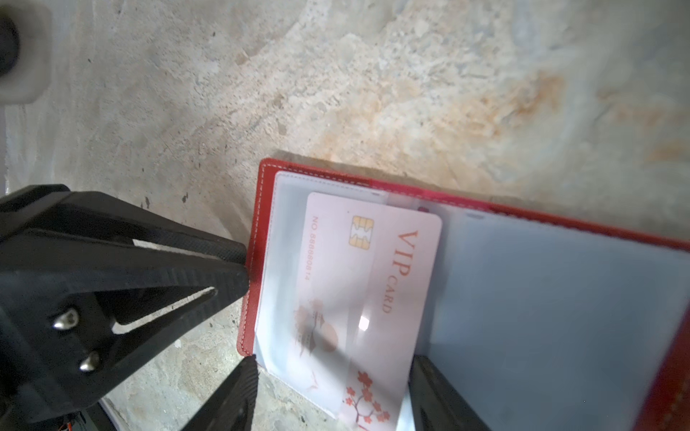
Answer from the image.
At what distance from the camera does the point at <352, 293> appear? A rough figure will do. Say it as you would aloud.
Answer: ten centimetres
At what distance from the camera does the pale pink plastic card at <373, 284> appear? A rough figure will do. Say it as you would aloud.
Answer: ten centimetres
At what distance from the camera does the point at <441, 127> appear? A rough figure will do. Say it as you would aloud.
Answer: nine centimetres
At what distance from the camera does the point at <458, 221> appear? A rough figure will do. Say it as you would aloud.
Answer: nine centimetres
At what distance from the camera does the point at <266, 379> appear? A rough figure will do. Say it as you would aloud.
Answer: fourteen centimetres
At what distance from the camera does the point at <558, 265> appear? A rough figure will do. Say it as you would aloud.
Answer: seven centimetres
